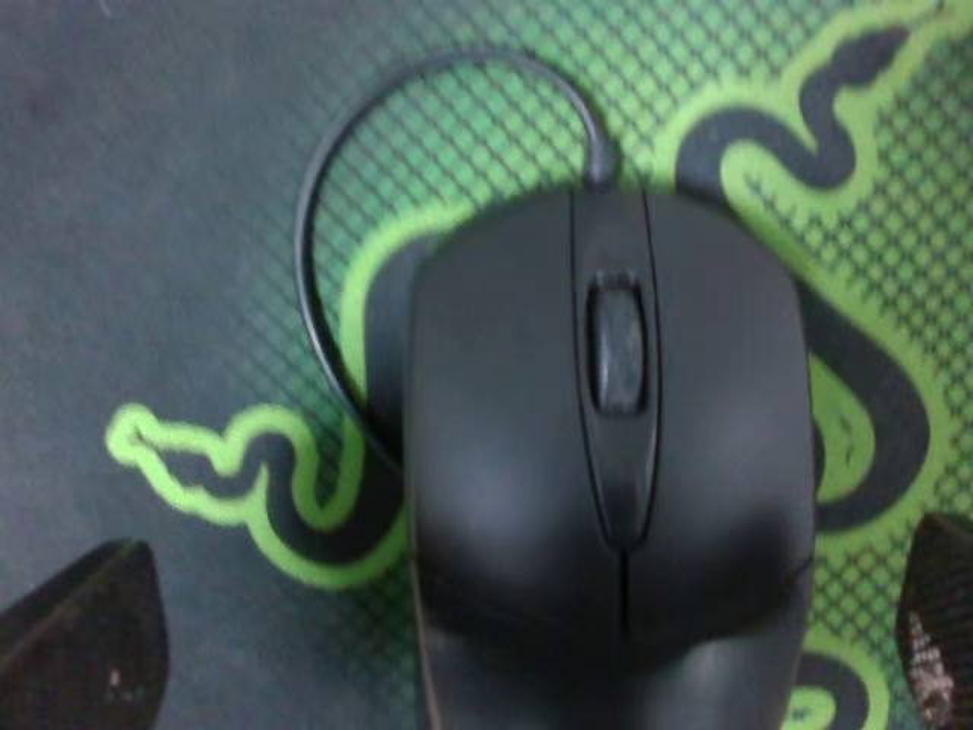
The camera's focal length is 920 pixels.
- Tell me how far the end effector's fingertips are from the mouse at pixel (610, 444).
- 24 millimetres
